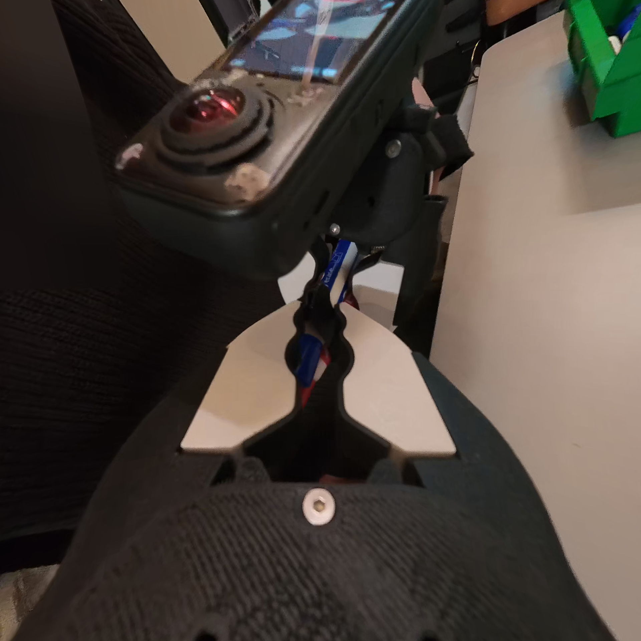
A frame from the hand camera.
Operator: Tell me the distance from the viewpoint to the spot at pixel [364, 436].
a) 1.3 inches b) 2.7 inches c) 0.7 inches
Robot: b
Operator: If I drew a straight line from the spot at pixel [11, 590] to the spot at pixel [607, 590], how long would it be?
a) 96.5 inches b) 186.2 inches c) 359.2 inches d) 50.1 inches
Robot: a
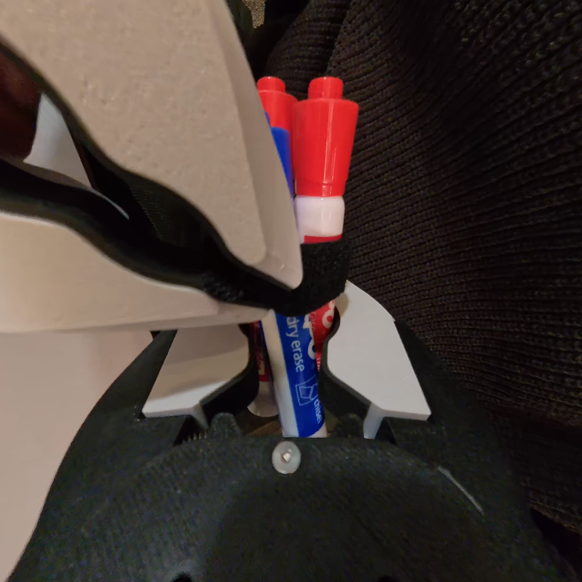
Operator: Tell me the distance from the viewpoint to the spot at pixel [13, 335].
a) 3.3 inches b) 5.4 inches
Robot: b
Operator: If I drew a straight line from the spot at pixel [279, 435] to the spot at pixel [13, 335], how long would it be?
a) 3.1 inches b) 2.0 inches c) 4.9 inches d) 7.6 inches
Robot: d
